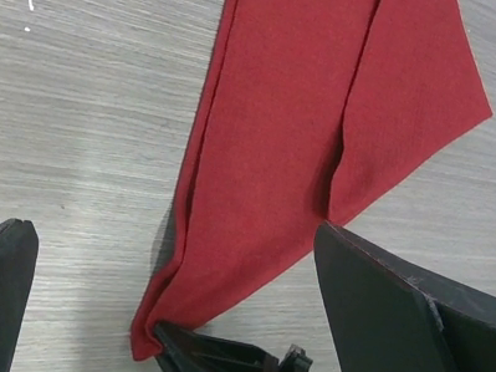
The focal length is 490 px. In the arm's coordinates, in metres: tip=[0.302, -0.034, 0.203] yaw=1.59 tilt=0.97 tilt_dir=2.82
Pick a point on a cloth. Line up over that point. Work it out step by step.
Cloth: pixel (342, 76)
Spot straight below the gripper: (49, 202)
Offset right in the picture ≈ 0.249 m
Offset up in the picture ≈ 0.104 m
Picture right, in the arm's axes = (cos(yaw), sin(yaw)) = (cos(1.59), sin(1.59)) = (-0.019, 1.000)
Picture up, in the arm's axes = (-sin(yaw), cos(yaw)) = (-1.000, -0.019)
Move = offset right × picture right + offset up × picture up = 0.249 × (-0.019, 1.000) + 0.104 × (-1.000, -0.019) = (-0.109, 0.247) m
New position = tip + move = (0.302, -0.034) + (-0.109, 0.247) = (0.193, 0.213) m
Length of the move = √((-0.109)² + 0.247²) = 0.270 m
Already lined up (within 0.02 m)? 0.270 ≥ 0.02, so no
